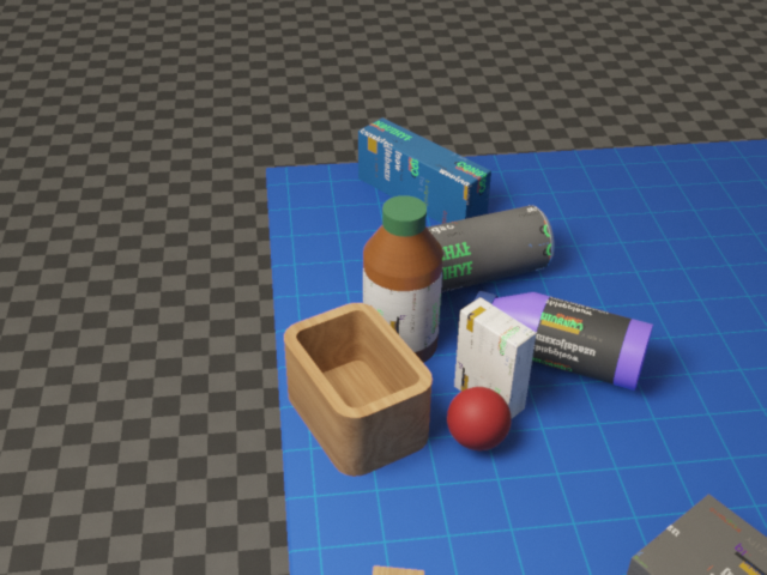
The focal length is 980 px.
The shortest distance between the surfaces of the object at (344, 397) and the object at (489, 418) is 12 mm.
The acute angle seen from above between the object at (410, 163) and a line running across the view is 43 deg.
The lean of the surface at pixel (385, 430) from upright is 0 deg.
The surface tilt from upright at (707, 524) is 90 deg.
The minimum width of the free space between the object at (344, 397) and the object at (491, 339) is 40 mm.
